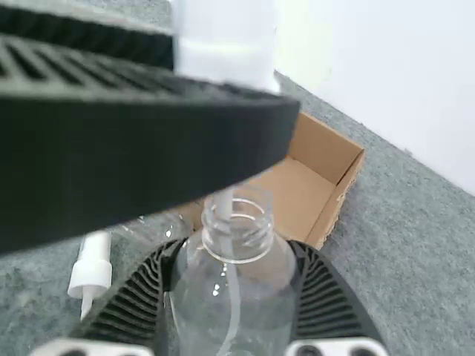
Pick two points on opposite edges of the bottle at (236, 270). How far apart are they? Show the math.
Actual size ~ 4.1 cm
Edge pixels: (173, 270), (297, 270)
Apparent size = 297 - 173 = 124 px
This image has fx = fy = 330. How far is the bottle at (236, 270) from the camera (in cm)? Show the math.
Depth = focal length * actual size / apparent size = 330 * 4.1 / 124 = 10.9 cm
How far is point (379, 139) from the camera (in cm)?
47.9
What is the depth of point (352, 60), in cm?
47.1
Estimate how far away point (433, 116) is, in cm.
43.9
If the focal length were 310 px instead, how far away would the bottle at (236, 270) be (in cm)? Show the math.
Depth = focal length * actual size / apparent size = 310 * 4.1 / 124 = 10.2 cm
